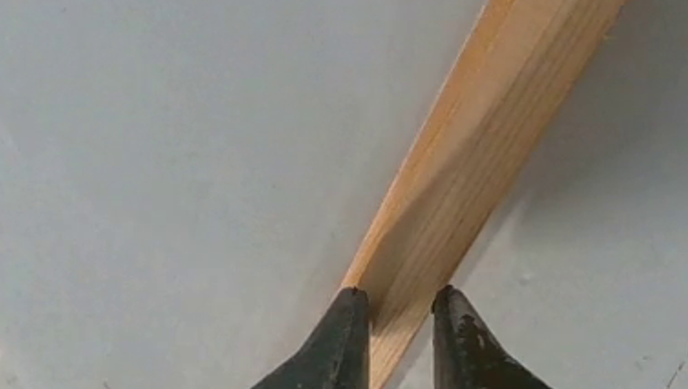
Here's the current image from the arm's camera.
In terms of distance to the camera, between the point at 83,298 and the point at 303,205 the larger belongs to the point at 83,298.
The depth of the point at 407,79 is 14.9 centimeters.
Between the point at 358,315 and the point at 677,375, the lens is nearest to the point at 358,315.
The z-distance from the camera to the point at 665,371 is 14.8 centimeters.
